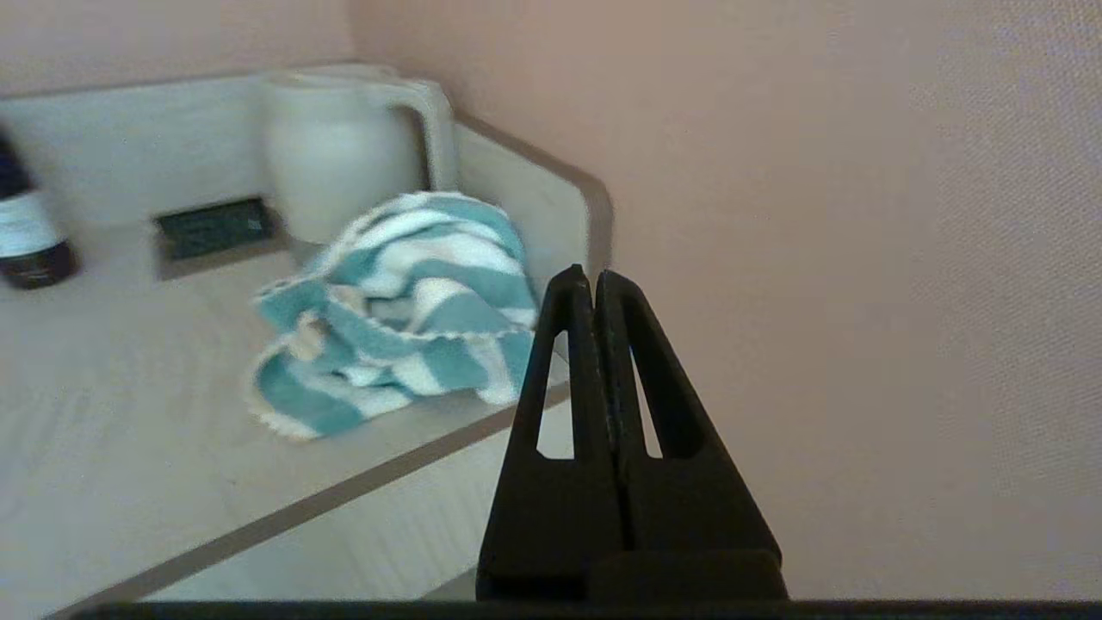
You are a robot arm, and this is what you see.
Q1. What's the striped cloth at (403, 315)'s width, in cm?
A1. About 18.3 centimeters

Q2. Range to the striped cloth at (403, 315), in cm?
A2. About 39.5 centimeters

